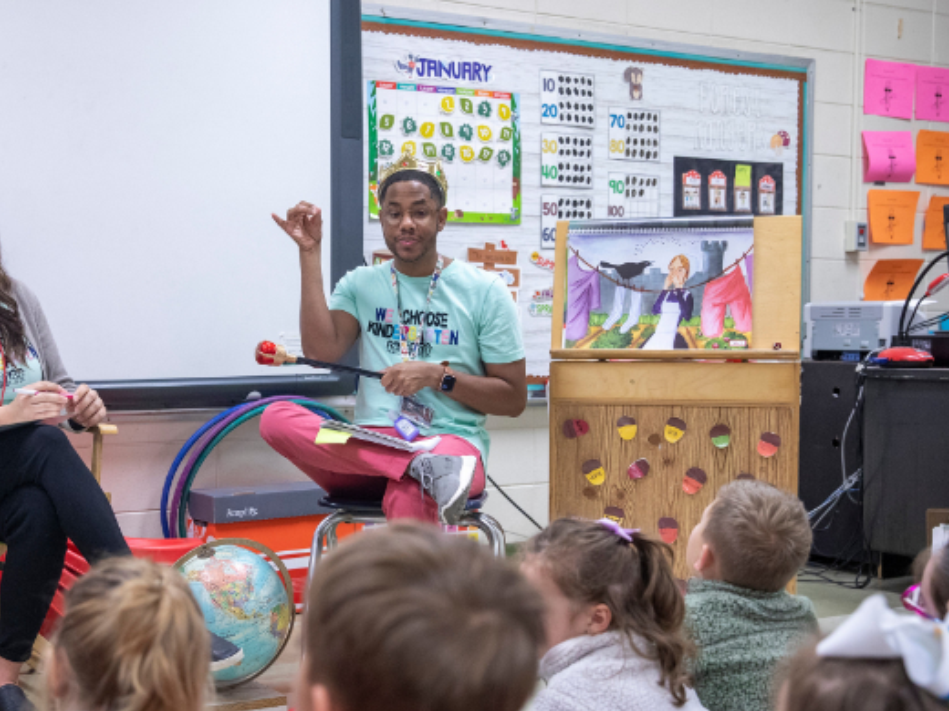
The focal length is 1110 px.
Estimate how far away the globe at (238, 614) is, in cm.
252.1
